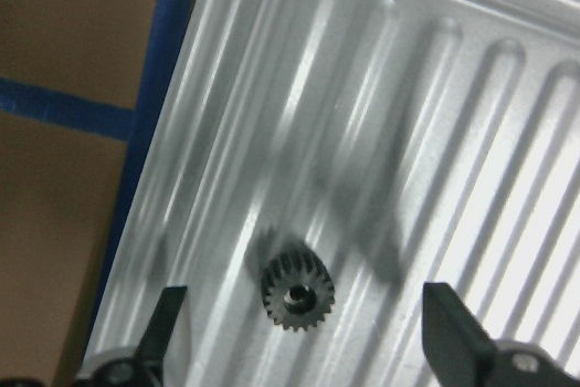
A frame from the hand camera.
TCP centering move for the small dark bearing gear ... left by 0.2 cm / up by 1.1 cm
camera range to the small dark bearing gear ... 15.1 cm
